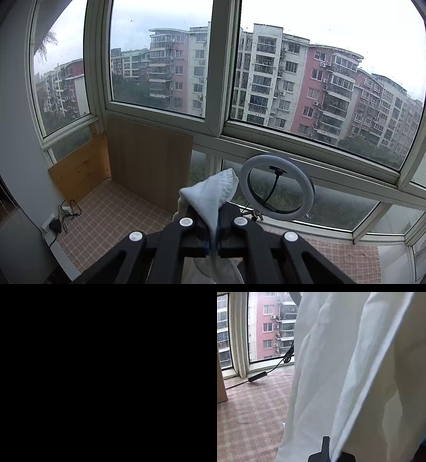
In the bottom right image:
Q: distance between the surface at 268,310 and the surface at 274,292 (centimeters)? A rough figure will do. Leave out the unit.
7
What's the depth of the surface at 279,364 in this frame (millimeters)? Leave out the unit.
617
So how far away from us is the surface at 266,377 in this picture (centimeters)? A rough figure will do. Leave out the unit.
56
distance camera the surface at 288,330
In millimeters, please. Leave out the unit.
576
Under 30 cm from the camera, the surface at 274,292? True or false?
False
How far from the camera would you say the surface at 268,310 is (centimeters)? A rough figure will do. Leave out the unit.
49
